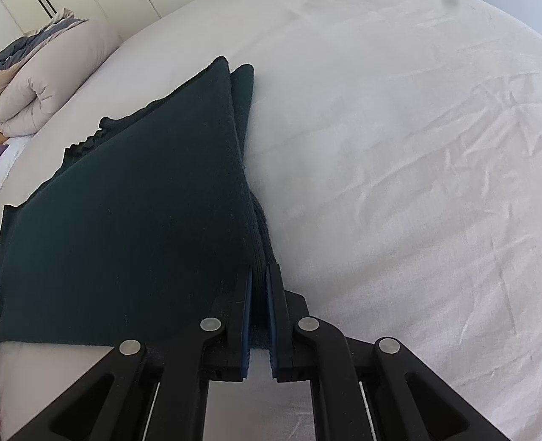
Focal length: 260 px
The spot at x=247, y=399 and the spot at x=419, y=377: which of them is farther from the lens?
spot at x=247, y=399
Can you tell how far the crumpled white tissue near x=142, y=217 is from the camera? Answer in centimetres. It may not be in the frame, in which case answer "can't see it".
can't see it
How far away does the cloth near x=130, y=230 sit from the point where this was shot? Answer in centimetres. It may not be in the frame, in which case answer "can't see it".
21.5
